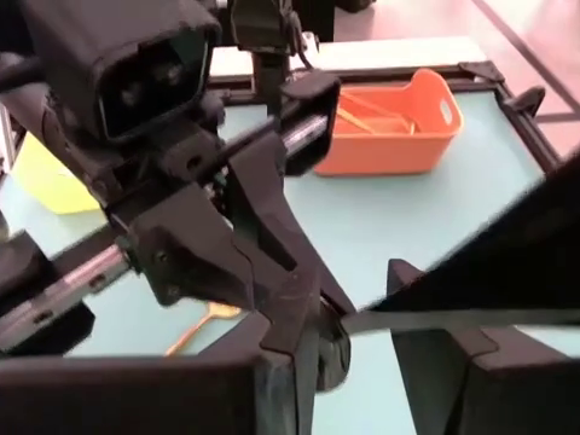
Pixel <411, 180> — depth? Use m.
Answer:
0.514 m
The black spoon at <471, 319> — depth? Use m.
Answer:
0.061 m
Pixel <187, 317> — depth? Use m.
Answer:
0.404 m
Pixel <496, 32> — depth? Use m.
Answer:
2.570 m
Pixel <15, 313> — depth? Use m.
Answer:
0.138 m
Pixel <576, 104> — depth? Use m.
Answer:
2.024 m
